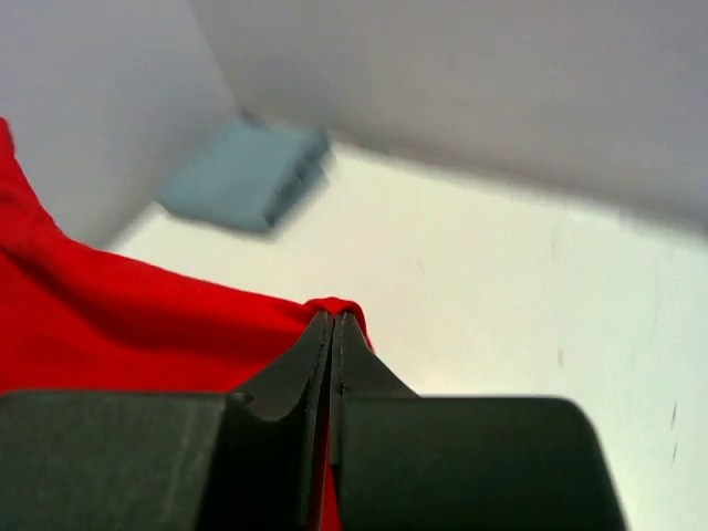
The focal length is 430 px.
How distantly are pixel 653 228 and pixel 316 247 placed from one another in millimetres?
446

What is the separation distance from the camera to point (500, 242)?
579 millimetres

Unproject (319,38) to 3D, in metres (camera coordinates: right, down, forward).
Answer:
(-0.054, -0.360, 0.662)

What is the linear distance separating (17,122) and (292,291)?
1.559 ft

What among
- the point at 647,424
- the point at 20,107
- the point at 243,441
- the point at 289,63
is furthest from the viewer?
the point at 289,63

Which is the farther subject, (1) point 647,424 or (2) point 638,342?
(2) point 638,342

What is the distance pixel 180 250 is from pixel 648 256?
2.189 feet

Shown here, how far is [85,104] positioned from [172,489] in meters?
0.834

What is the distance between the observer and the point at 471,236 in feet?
1.955

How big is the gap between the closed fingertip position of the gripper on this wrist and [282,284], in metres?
0.478

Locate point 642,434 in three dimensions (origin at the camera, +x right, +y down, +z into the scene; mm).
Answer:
(277, 156, 411)

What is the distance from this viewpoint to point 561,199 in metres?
0.601

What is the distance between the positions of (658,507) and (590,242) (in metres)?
0.301

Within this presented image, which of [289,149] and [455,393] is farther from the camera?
[289,149]

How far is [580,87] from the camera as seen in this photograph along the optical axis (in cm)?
50.1

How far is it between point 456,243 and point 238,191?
0.351 metres

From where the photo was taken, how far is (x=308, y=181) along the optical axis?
2.366 feet

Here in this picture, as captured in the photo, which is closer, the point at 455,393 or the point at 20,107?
the point at 455,393

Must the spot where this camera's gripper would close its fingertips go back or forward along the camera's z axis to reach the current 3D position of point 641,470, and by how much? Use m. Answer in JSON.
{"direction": "forward", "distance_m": 0.245}

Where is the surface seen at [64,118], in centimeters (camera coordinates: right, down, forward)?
(-45.5, -24.1, 67.2)

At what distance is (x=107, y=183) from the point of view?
0.763 m

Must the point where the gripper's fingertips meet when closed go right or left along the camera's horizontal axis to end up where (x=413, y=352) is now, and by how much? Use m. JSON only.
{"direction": "right", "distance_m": 0.076}

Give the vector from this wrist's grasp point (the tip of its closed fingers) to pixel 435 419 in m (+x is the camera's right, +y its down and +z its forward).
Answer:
(0.012, -0.005, -0.117)

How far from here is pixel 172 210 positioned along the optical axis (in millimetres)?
741

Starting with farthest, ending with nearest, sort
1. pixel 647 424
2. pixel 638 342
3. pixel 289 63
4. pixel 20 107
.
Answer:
pixel 289 63 → pixel 20 107 → pixel 638 342 → pixel 647 424

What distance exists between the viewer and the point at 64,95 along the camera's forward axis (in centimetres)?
66.2

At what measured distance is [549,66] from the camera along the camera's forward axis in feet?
1.648
